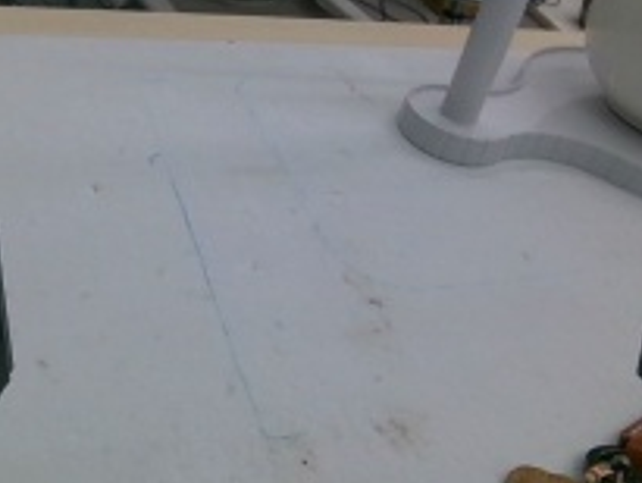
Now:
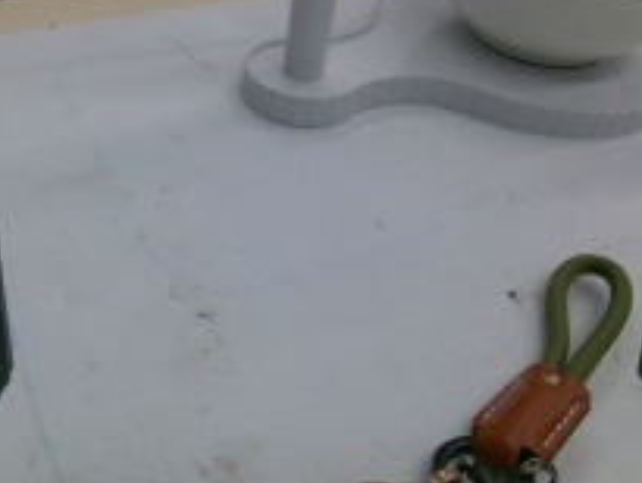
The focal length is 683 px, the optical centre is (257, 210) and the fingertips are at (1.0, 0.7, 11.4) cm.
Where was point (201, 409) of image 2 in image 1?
[375, 377]
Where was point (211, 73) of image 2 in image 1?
[370, 104]
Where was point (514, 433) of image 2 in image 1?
out of view
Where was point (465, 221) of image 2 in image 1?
[604, 268]
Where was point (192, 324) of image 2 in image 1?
[364, 307]
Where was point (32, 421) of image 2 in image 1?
[229, 358]
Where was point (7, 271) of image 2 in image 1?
[201, 236]
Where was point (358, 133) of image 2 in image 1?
[504, 177]
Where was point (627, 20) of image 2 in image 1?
out of view
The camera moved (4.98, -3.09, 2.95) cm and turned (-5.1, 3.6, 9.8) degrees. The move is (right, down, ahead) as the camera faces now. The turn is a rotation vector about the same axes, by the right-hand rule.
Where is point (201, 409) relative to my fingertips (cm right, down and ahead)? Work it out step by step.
Match in image 1: (375, 377)
Lens distortion: small
With the camera's turn undone = (375, 377) rotated by (5.1, -3.6, -9.8) degrees = (351, 295)
Disparity in x = 351 - 201 = 150 px
Pixels from centre = 351 - 257 = 94 px
Depth = (focal length × move right - pixels from centre × move ahead) / disparity = (683 × 4.98 - 94 × 2.95) / 150 = (3401.34 - 277.3) / 150 = 3124.04 / 150 = 20.8 cm
Right of the camera = (x - centre x) × depth / focal length = (201 - 257) × 20.8 / 683 = -1.7 cm
Down from the camera = (y - centre y) × depth / focal length = (409 - 210) × 20.8 / 683 = 6.1 cm
Offset = (right, down, depth) - fingertips = (-1.7, 6.1, 20.8) - (1.0, 0.7, 11.4) = (-2.7, 5.4, 9.4) cm
Would the fingertips close on that exact spot? no
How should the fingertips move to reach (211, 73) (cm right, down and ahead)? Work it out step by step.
Match in image 1: (370, 104)
Lens distortion: small
With the camera's turn undone = (370, 104) rotated by (5.1, -3.6, -9.8) degrees = (303, 28)
Disparity in x = 303 - 211 = 92 px
Pixels from centre = 303 - 257 = 46 px
Depth = (focal length × move right - pixels from centre × move ahead) / disparity = (683 × 4.98 - 46 × 2.95) / 92 = (3401.34 - 135.7) / 92 = 3265.64 / 92 = 35.5 cm
Right of the camera = (x - centre x) × depth / focal length = (211 - 257) × 35.5 / 683 = -2.4 cm
Down from the camera = (y - centre y) × depth / focal length = (73 - 210) × 35.5 / 683 = -7.1 cm
Offset = (right, down, depth) - fingertips = (-2.4, -7.1, 35.5) - (1.0, 0.7, 11.4) = (-3.4, -7.8, 24.1) cm
Would the fingertips close on that exact spot? no
